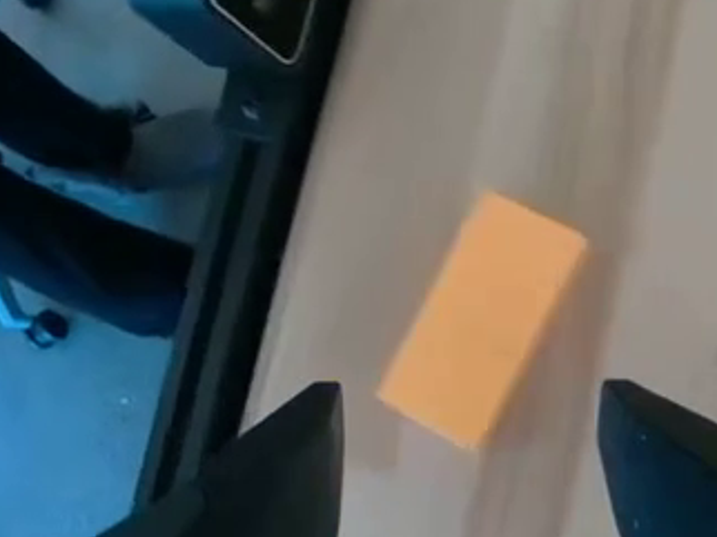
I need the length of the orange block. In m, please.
around 0.063m

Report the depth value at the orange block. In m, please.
Around 0.189m.

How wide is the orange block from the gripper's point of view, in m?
Roughly 0.032m.

